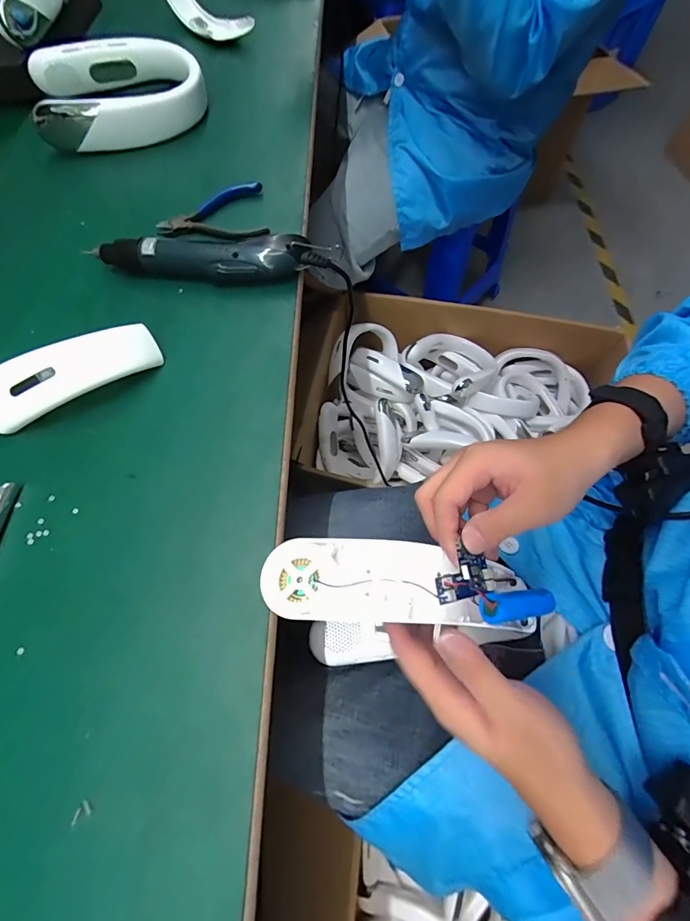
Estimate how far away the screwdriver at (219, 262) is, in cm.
41.4
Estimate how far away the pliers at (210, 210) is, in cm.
46.5
